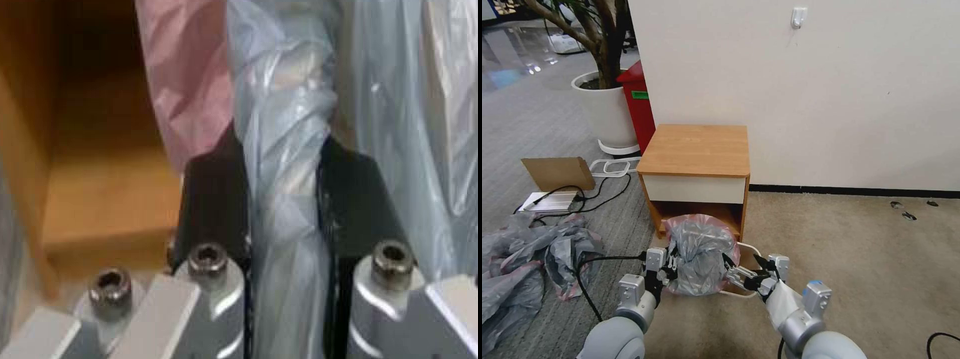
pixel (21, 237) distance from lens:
55 cm
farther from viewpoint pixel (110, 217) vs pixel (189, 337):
pixel (110, 217)
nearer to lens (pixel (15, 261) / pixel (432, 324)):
pixel (432, 324)
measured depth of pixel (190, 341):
8 cm
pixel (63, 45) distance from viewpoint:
61 cm
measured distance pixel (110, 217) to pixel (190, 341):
42 cm
